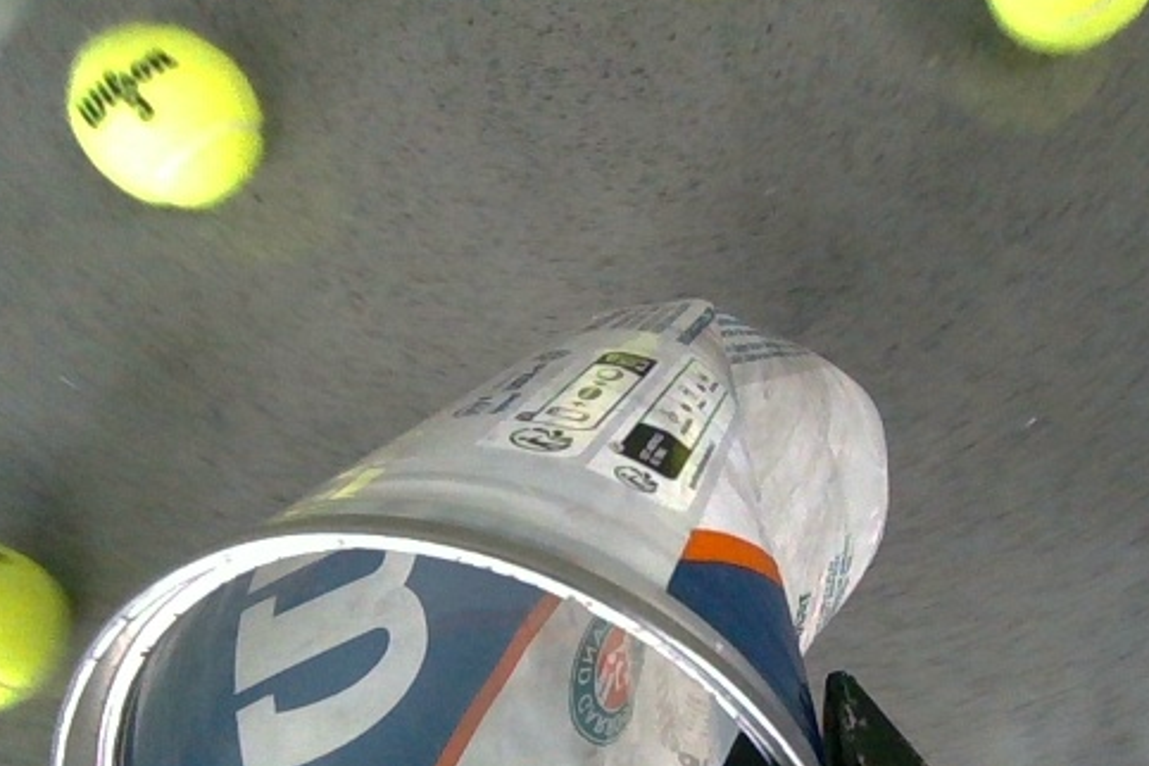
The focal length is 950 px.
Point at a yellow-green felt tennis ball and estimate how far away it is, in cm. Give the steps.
Location: (165, 110)
Edge pixels: (164, 27), (164, 203)
Apparent span = 203 - 27 = 176 px
Physical span: about 6.5 cm
Distance = focal length * physical span / apparent span = 950 * 6.5 / 176 = 35.1 cm
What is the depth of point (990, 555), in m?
0.365
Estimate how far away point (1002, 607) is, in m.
0.363
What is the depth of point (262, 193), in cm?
41.0
